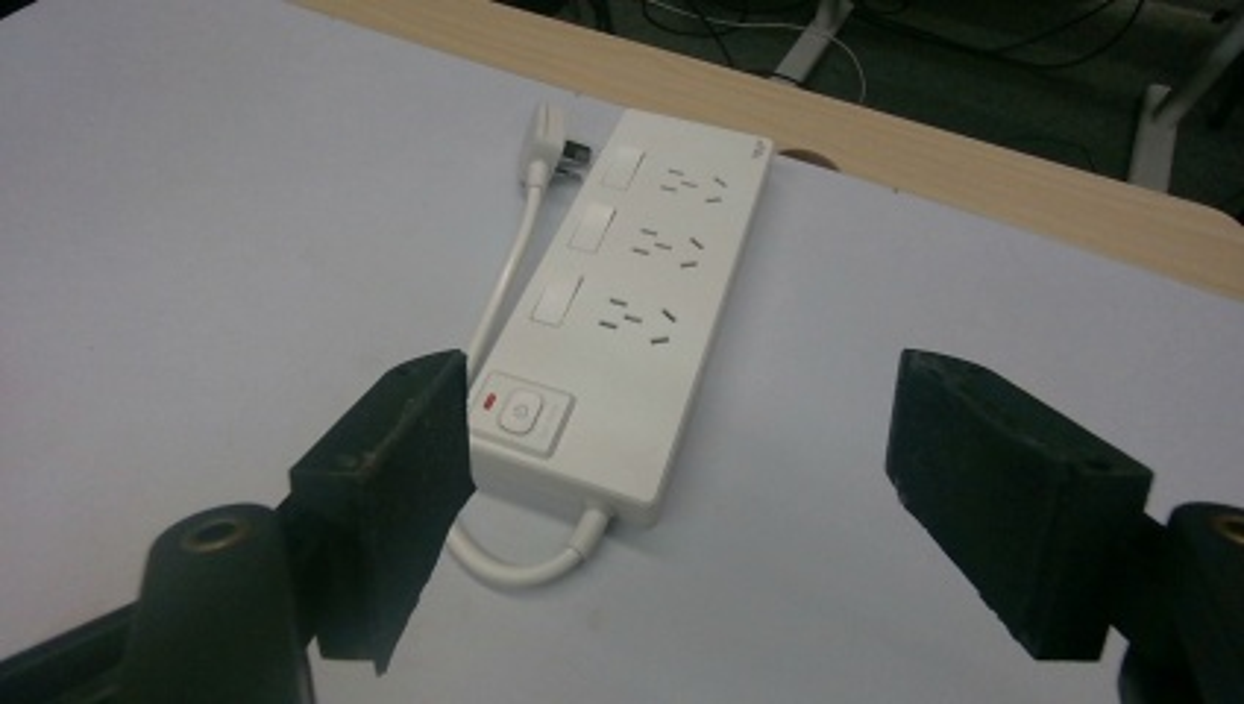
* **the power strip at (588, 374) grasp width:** 8.5 cm
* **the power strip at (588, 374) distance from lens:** 26.2 cm
